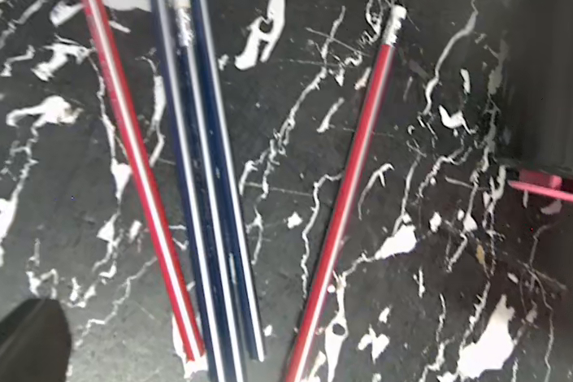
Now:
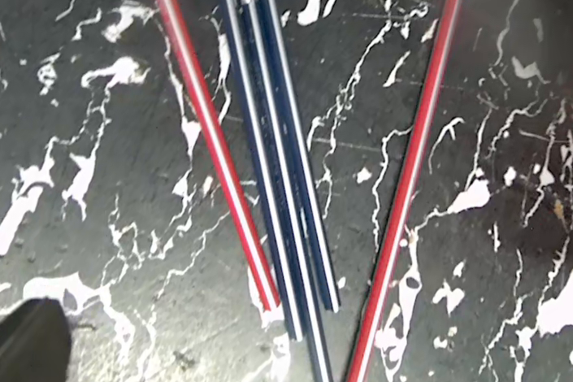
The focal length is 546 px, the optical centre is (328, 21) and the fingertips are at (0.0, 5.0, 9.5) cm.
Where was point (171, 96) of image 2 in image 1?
[102, 137]
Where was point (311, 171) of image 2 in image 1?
[242, 216]
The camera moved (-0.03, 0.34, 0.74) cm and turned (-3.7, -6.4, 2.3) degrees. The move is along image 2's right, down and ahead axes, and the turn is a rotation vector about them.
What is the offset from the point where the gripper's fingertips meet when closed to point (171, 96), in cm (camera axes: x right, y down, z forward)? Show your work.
In image 1: (102, 137)
Lens distortion: small
With the camera's turn undone = (102, 137) rotated by (3.7, 6.4, -2.3) degrees = (177, 104)
Disparity in y = 104 − 96 = 8 px, too small to triangulate
Estimated depth ≈ 21.3 cm
Right of the camera ≈ -6.1 cm
Down from the camera ≈ 2.7 cm
From the fingertips = (right, down, depth) − fingertips = (-6.1, 2.7, 21.3) − (0.0, 5.0, 9.5) = (-6.1, -2.3, 11.8) cm
If I closed now, would that point be between the fingertips? no
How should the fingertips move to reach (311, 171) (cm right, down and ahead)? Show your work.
In image 1: (242, 216)
Lens distortion: small
With the camera's turn undone = (242, 216) rotated by (3.7, 6.4, -2.3) degrees = (312, 177)
Disparity in y = 177 − 171 = 6 px, too small to triangulate
Estimated depth ≈ 22.4 cm
Right of the camera ≈ -0.7 cm
Down from the camera ≈ 5.8 cm
From the fingertips = (right, down, depth) − fingertips = (-0.7, 5.8, 22.4) − (0.0, 5.0, 9.5) = (-0.7, 0.8, 12.9) cm
If I closed now, would that point be between the fingertips? no
